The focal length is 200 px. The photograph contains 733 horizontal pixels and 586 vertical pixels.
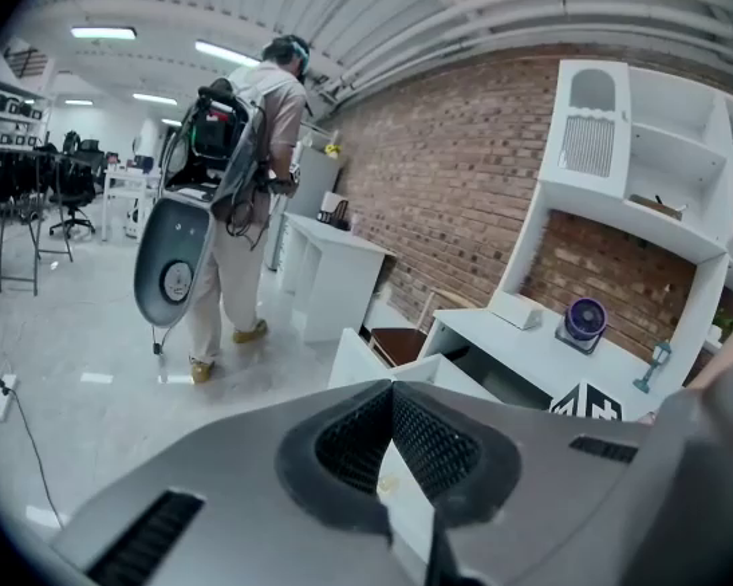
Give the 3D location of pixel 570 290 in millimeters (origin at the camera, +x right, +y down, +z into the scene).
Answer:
(869, 1, 624)

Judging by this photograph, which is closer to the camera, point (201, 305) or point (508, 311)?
point (508, 311)

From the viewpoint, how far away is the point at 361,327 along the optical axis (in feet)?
5.673

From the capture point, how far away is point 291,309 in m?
1.696

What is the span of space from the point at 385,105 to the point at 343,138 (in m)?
0.794

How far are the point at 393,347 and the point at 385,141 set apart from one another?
6.011ft

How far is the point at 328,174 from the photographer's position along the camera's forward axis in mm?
2098

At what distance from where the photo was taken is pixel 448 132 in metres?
1.101

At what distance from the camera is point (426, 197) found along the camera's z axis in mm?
1255

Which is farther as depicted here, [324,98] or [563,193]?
[324,98]

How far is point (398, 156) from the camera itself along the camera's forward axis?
1479 millimetres

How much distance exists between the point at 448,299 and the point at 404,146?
1.328 meters

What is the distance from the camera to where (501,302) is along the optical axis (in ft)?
1.902

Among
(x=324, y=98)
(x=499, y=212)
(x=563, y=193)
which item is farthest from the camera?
(x=324, y=98)

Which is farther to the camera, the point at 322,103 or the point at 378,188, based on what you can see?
the point at 322,103

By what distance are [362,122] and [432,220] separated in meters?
1.774

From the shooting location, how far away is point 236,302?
35.69 inches

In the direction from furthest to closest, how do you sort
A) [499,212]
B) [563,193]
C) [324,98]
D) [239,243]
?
[324,98], [499,212], [239,243], [563,193]

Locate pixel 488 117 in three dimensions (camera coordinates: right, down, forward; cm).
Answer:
(73.4, -109.6, 86.3)

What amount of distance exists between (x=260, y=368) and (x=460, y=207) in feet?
4.796

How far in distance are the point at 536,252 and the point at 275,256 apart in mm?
2331

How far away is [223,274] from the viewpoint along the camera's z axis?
792 millimetres

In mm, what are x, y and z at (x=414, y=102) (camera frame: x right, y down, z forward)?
(387, -1693, 1337)
